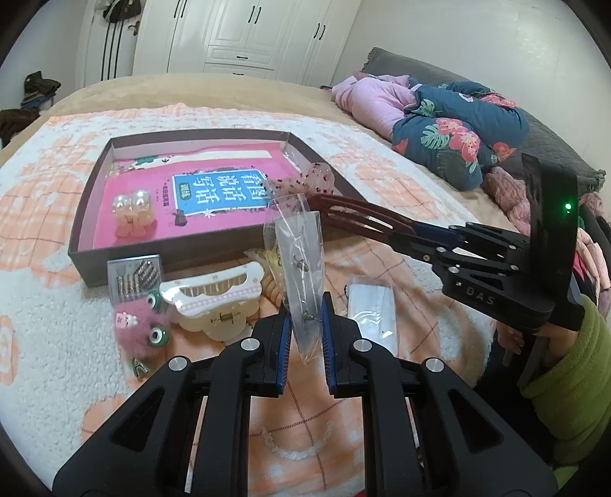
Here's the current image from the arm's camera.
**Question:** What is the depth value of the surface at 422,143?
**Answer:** Around 63 cm

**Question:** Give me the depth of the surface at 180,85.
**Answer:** Around 71 cm

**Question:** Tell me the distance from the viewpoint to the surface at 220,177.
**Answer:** Around 28 cm

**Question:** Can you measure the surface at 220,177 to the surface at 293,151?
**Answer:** Around 15 cm

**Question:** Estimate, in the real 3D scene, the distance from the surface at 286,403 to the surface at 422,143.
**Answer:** Around 76 cm

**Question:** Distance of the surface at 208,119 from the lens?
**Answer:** Around 42 cm

